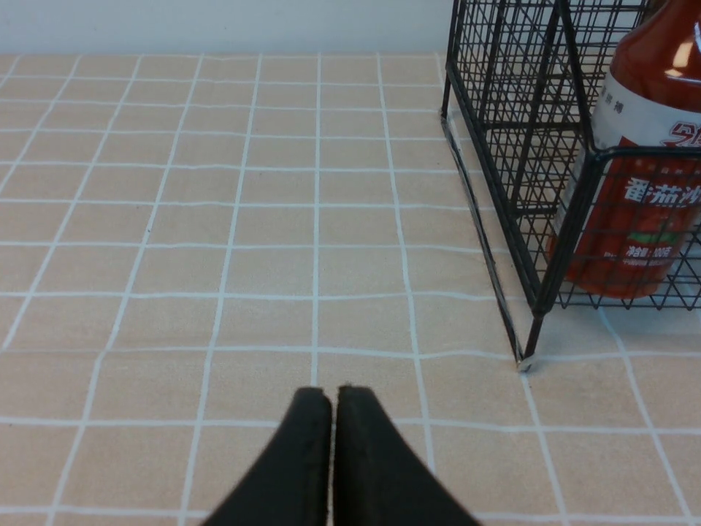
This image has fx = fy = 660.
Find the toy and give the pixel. I can't tell, because I don't see any toy.
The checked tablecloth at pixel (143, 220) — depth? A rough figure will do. 377 millimetres or so.
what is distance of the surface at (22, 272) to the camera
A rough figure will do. Roughly 340 millimetres.
